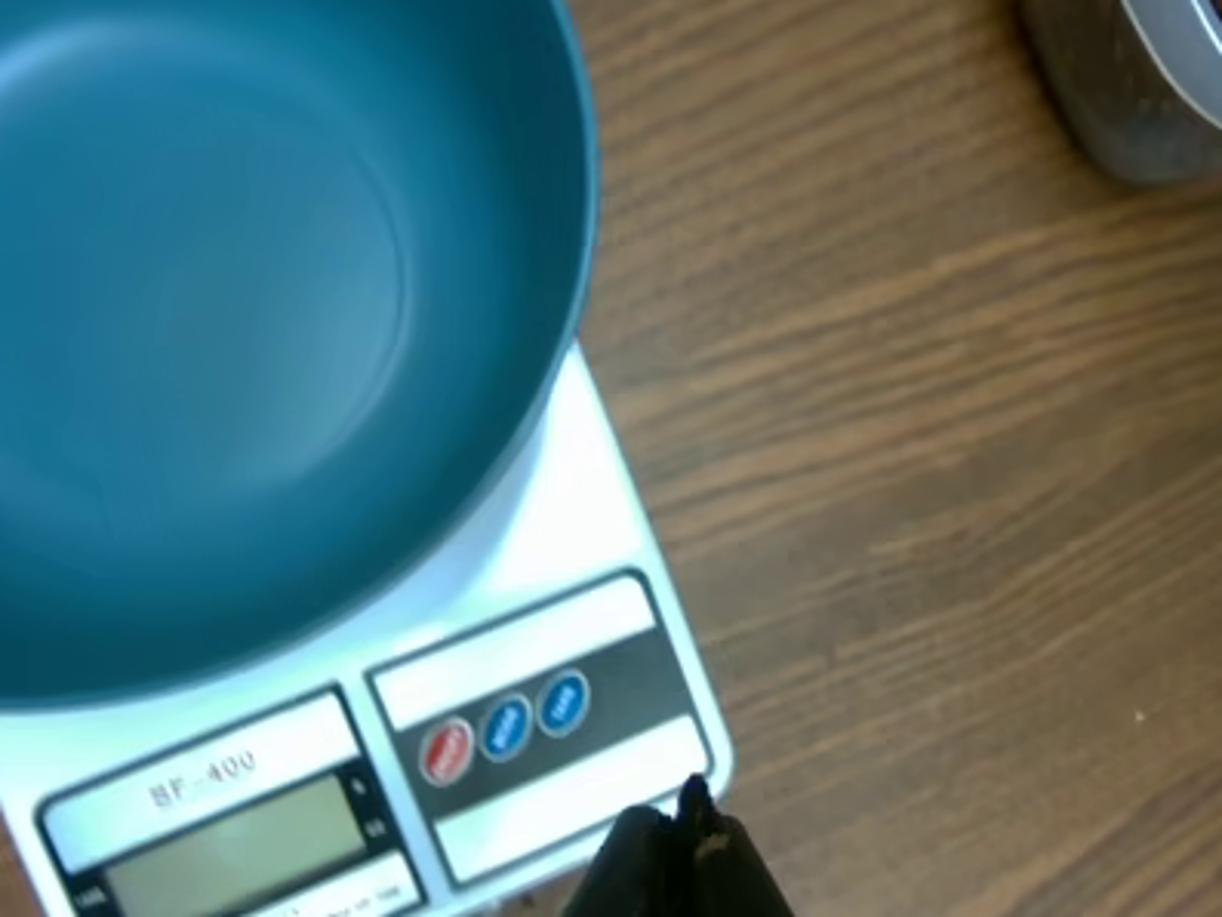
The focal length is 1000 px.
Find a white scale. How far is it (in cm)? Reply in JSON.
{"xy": [275, 816], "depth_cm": 22.2}
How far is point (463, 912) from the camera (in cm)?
23.2
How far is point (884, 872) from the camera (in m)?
0.264
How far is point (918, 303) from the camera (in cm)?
28.2
